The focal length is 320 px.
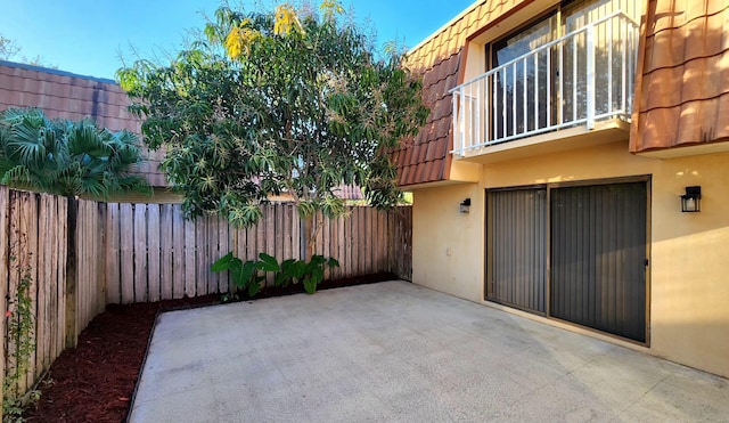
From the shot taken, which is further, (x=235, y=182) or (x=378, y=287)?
(x=378, y=287)

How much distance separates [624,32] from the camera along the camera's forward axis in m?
3.87

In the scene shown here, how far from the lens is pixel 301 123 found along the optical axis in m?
5.68

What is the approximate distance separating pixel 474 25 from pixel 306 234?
16.3ft

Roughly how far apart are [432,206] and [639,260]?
3727 millimetres

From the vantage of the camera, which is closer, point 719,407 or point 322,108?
point 719,407

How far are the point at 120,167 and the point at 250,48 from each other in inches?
119

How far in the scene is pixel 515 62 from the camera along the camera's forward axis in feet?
14.4

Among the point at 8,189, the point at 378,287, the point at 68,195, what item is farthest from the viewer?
the point at 378,287

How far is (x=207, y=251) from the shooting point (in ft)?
20.3

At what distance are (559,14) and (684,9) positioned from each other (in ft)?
5.65

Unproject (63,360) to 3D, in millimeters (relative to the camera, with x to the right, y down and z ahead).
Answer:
(-3104, 1537, 3303)

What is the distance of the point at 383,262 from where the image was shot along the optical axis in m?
8.39

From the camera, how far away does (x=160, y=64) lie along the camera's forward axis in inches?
204

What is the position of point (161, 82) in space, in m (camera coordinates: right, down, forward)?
(-3.28, -2.08, 5.18)

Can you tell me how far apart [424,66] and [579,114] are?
10.8 feet

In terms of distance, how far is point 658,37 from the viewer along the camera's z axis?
3.29m

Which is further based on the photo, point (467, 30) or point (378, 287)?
point (378, 287)

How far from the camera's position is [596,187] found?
4.26 m

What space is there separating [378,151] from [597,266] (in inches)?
149

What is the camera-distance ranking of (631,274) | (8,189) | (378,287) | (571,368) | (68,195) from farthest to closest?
1. (378,287)
2. (68,195)
3. (631,274)
4. (571,368)
5. (8,189)

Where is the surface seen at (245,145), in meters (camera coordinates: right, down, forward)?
(-1.85, -1.03, 4.98)

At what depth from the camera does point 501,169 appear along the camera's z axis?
5.45m
